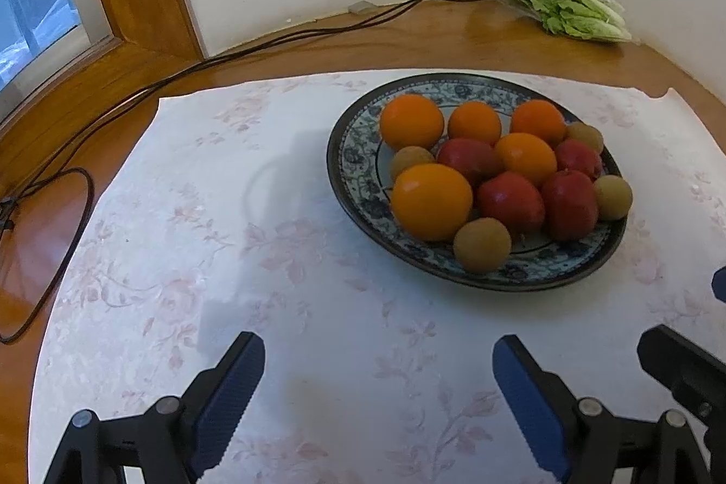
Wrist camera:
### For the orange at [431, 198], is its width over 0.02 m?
Yes

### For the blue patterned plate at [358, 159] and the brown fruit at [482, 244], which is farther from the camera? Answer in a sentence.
Of the two, the blue patterned plate at [358, 159] and the brown fruit at [482, 244], the farther is the blue patterned plate.

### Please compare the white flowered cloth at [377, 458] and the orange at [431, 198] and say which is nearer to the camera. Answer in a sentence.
Comparing how far the white flowered cloth at [377, 458] and the orange at [431, 198] are from the camera, the nearer is the white flowered cloth.

